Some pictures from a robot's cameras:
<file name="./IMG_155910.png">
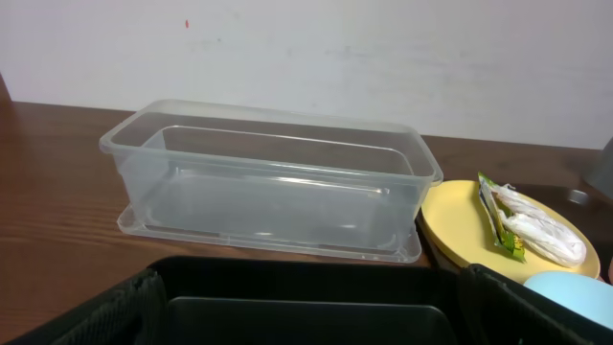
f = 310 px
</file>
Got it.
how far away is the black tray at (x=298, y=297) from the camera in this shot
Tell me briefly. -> Estimated at 10.7in.
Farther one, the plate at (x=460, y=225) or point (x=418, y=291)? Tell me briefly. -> The plate at (x=460, y=225) is the farther one.
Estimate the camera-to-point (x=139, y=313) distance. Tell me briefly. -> Estimated at 3.4in.
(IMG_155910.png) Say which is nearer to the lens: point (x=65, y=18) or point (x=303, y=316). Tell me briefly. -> Going with point (x=303, y=316).
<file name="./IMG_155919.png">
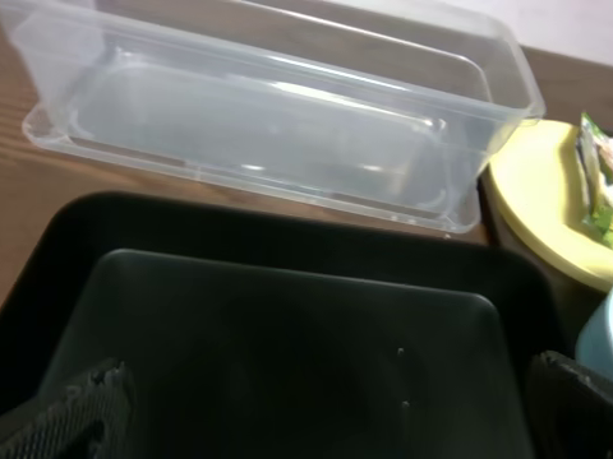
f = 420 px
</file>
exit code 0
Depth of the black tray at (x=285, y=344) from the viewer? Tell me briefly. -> Maybe 8.9in.
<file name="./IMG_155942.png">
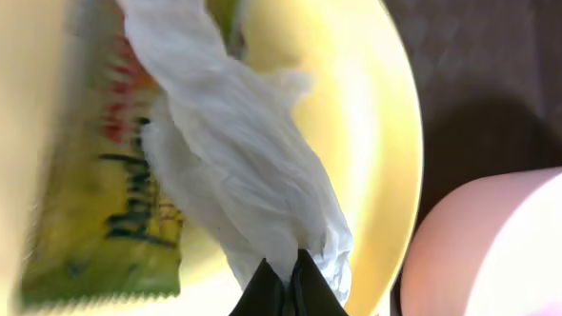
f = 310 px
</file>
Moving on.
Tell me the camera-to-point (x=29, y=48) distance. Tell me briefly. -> 3.9in or so.
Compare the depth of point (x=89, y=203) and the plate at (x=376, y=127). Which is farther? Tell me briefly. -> The plate at (x=376, y=127) is deeper.
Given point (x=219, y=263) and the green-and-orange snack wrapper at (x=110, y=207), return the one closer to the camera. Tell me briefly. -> The green-and-orange snack wrapper at (x=110, y=207) is closer.
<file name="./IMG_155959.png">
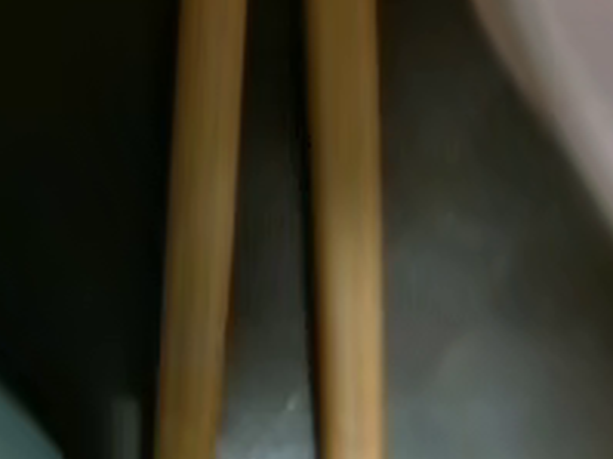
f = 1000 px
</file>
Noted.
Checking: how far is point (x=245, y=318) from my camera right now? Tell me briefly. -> I'd say 4.4in.
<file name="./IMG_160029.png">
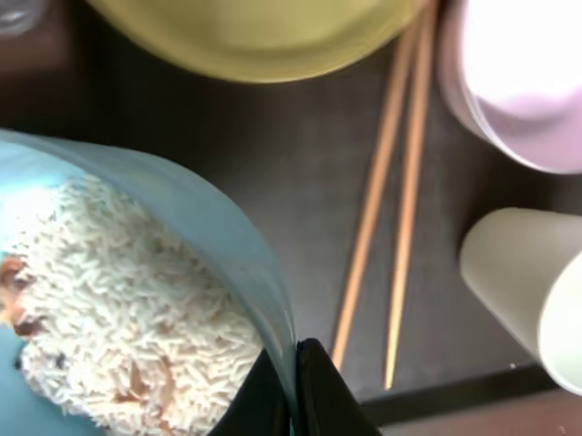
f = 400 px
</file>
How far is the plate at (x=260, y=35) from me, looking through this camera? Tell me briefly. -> Roughly 7.7in.
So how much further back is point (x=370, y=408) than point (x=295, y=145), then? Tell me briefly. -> Approximately 1.9in.
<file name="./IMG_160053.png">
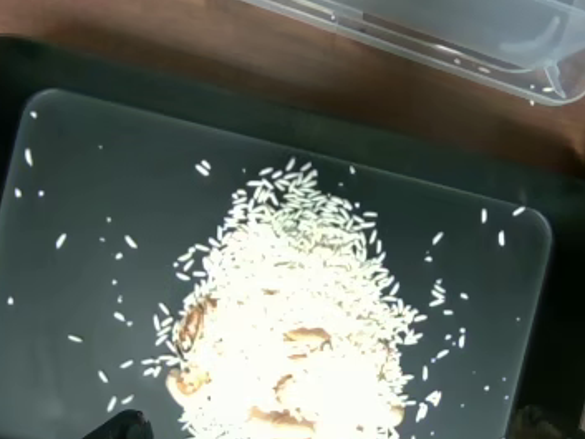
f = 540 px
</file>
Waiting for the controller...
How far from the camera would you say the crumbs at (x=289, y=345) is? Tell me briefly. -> About 9.4in from the camera.
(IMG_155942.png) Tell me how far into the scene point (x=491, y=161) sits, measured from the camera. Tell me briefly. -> Around 6.2in.
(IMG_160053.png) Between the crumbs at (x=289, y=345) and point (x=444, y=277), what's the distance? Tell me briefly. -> Straight line: 3.1in.
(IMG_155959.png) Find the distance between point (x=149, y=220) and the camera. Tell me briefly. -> Roughly 4.2in from the viewpoint.
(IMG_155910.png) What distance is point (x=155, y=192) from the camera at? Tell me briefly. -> About 12.3in from the camera.
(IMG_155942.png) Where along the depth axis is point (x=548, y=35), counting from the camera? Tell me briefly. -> Around 6.4in.
